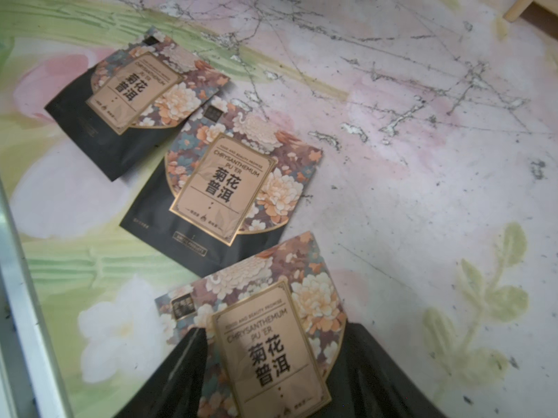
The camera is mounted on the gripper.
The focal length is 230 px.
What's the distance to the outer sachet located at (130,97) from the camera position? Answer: 13.7 centimeters.
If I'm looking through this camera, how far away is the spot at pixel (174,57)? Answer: 15.3 centimeters.
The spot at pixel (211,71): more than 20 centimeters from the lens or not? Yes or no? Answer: No.
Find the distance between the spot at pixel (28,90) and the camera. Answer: 14.3 centimeters.
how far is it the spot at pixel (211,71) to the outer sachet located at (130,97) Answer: 5.1 centimeters.
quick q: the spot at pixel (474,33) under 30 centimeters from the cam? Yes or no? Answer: Yes.
